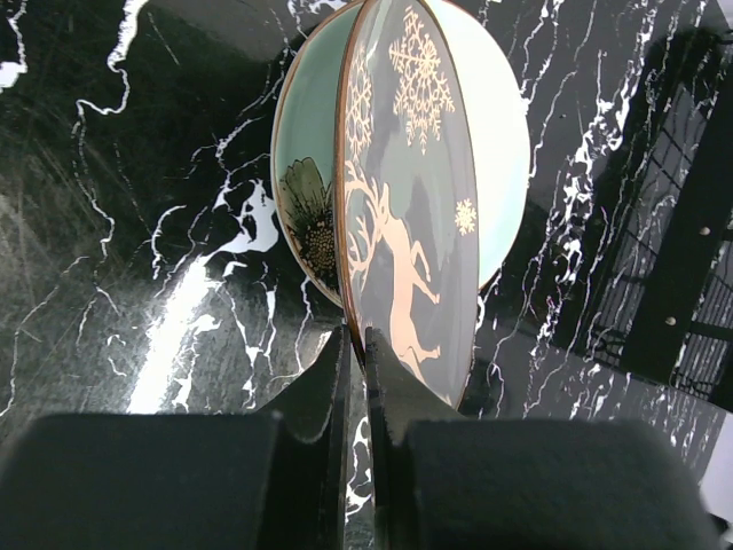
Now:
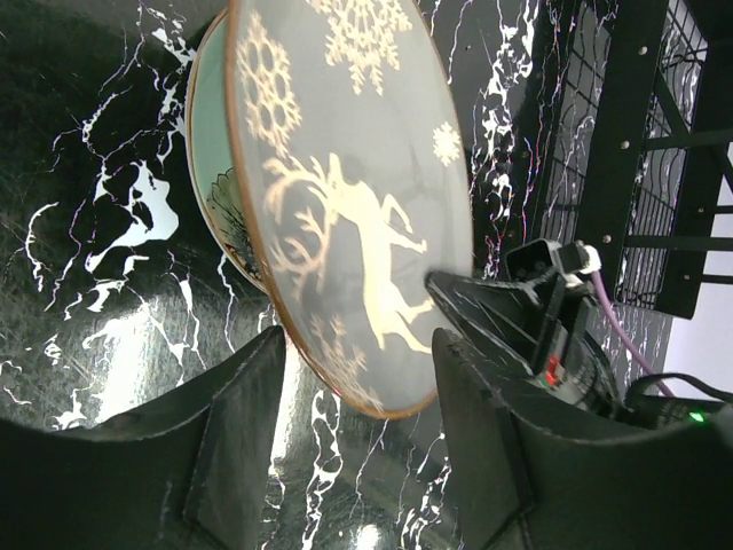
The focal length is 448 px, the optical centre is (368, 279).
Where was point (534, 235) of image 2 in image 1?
[595, 303]
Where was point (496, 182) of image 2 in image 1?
[567, 246]
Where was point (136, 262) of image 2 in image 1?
[235, 268]
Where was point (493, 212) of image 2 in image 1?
[559, 274]
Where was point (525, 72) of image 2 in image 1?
[613, 145]
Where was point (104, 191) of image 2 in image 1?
[223, 202]
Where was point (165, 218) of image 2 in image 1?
[267, 233]
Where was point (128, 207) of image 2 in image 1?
[239, 219]
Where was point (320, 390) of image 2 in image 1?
[366, 415]
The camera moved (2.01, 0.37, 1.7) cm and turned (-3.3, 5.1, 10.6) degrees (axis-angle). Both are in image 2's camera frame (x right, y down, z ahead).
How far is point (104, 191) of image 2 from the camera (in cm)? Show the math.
Same point in image 1: (223, 202)
Lens distortion: small
Corrected for the turn = (223, 202) rotated by (3.3, -5.1, -10.6) degrees = (161, 205)
Shift in x = 161 − 104 = 57 px
Pixels from centre = 161 − 368 = -207 px
Depth = (focal length × move right − pixels from centre × move ahead) ÷ shift = (448 × 2.01 − (-207) × 1.7) ÷ 57 = (900.48 − (-351.9)) ÷ 57 = 1252.38 ÷ 57 = 22.0 cm
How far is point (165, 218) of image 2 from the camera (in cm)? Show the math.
Same point in image 1: (267, 233)
Lens distortion: small
Corrected for the turn = (267, 233) rotated by (3.3, -5.1, -10.6) degrees = (214, 229)
Shift in x = 214 − 165 = 49 px
Pixels from centre = 214 − 368 = -154 px
Depth = (focal length × move right − pixels from centre × move ahead) ÷ shift = (448 × 2.01 − (-154) × 1.7) ÷ 49 = (900.48 − (-261.8)) ÷ 49 = 1162.28 ÷ 49 = 23.7 cm
